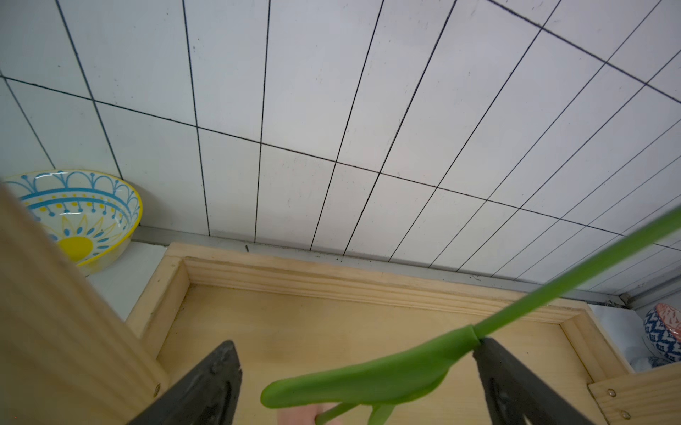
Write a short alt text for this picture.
A gripper's dark fingers reach over a wooden tray beside a white tiled wall.
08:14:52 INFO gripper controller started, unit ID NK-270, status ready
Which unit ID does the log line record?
The log line records unit ID NK-270.
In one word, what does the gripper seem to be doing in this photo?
Grasping
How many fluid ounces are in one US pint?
16 fluid ounces
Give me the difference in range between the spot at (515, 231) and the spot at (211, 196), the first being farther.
The front-to-back separation from the spot at (211, 196) back to the spot at (515, 231) is 8.6 centimeters.
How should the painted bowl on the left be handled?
Gently, so it doesn't chip
